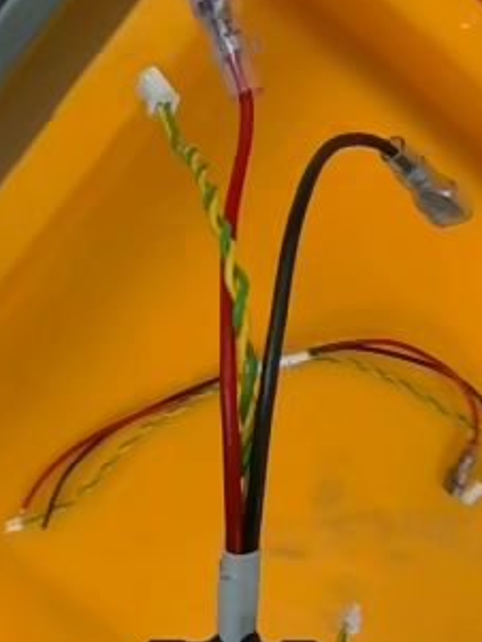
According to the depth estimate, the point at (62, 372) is 305 millimeters from the camera.
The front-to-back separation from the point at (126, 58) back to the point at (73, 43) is 64 millimeters.
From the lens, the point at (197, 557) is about 325 millimeters away.
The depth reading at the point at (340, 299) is 295 millimeters.
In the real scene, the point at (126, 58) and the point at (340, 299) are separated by 121 millimeters, point to point.
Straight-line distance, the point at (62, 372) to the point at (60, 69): 106 millimeters.
